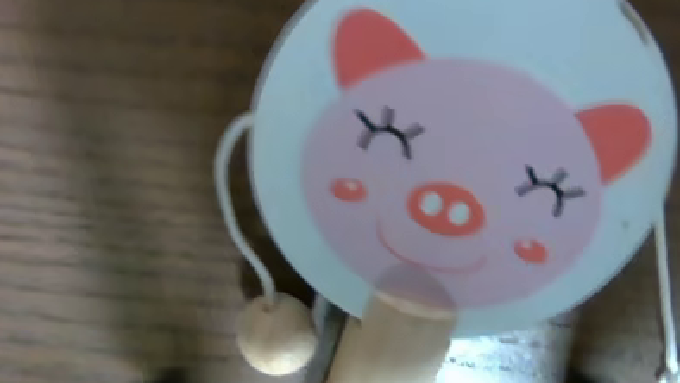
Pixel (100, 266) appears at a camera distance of 89 mm.
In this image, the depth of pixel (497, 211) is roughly 67 mm.
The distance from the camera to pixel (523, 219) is 67 mm.
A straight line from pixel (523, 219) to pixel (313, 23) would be 34 mm long.
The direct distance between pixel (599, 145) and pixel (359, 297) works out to 35 mm.
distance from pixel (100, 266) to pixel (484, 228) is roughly 60 mm
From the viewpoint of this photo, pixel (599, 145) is 62 mm away.
